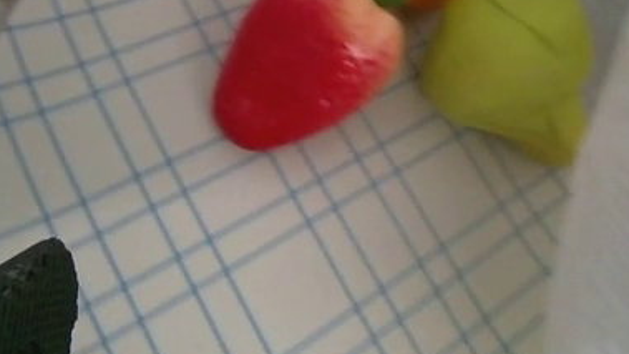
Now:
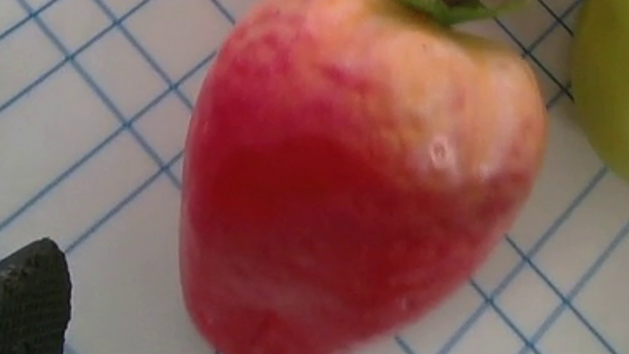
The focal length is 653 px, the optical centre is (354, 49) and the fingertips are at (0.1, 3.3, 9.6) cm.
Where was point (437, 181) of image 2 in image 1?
[352, 39]
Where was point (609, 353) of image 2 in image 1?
[414, 202]
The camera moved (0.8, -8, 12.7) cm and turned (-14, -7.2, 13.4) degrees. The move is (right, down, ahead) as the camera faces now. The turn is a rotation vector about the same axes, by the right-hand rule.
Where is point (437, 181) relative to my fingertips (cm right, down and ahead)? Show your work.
Match in image 1: (352, 39)
Lens distortion: small
Without the rotation = (352, 39) rotated by (14, 7.2, -13.4) degrees = (414, -133)
Parallax in y = -133 - 181 = -314 px
Pixels from centre = -133 - 49 = -182 px
Depth = (focal length * move down - pixels from centre * move ahead) / parallax = (653 * (-8) - (-182) * 12.7) / (-314) = (-5224 - (-2311.4)) / (-314) = -2912.6 / (-314) = 9.3 cm
Right of the camera = (x - centre x) * depth / focal length = (437 - 354) * 9.3 / 653 = 1.2 cm
Down from the camera = (y - centre y) * depth / focal length = (181 - 49) * 9.3 / 653 = 1.9 cm
From the fingertips = (right, down, depth) - fingertips = (1.2, 1.9, 9.3) - (0.1, 3.3, 9.6) = (1.1, -1.4, -0.3) cm
Would closing now pinch that exact spot? maybe
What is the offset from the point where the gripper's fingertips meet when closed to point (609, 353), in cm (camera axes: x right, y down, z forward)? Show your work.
Match in image 1: (414, 202)
Lens distortion: small
Without the rotation = (414, 202) rotated by (14, 7.2, -13.4) degrees = (511, 15)
Parallax in y = 15 - 353 = -338 px
Pixels from centre = 15 - 49 = -34 px
Depth = (focal length * move down - pixels from centre * move ahead) / parallax = (653 * (-8) - (-34) * 12.7) / (-338) = (-5224 - (-431.8)) / (-338) = -4792.2 / (-338) = 14.2 cm
Right of the camera = (x - centre x) * depth / focal length = (609 - 354) * 14.2 / 653 = 5.5 cm
Down from the camera = (y - centre y) * depth / focal length = (353 - 49) * 14.2 / 653 = 6.6 cm
From the fingertips = (right, down, depth) - fingertips = (5.5, 6.6, 14.2) - (0.1, 3.3, 9.6) = (5.4, 3.3, 4.6) cm
Would closing now pinch that exact spot? no
